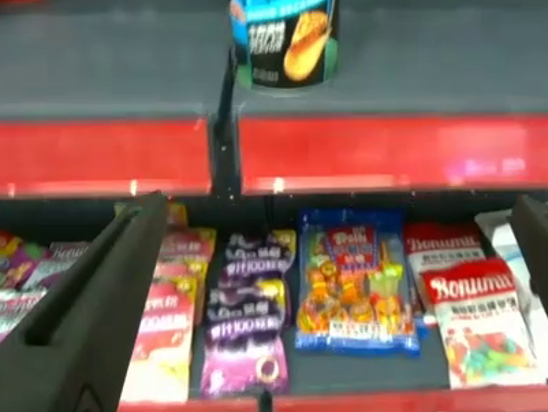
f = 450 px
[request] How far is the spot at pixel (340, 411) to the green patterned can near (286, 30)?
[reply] 46.6 centimetres.
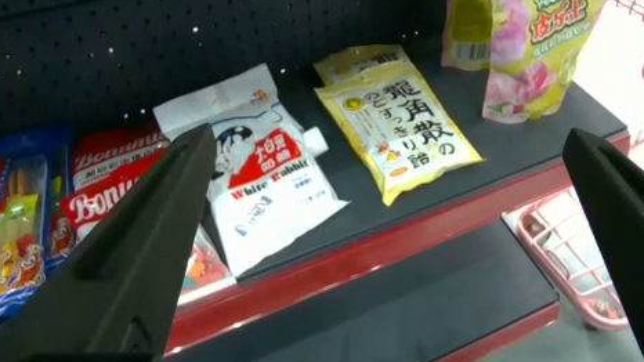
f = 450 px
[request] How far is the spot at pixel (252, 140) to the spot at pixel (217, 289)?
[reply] 16.2 centimetres.
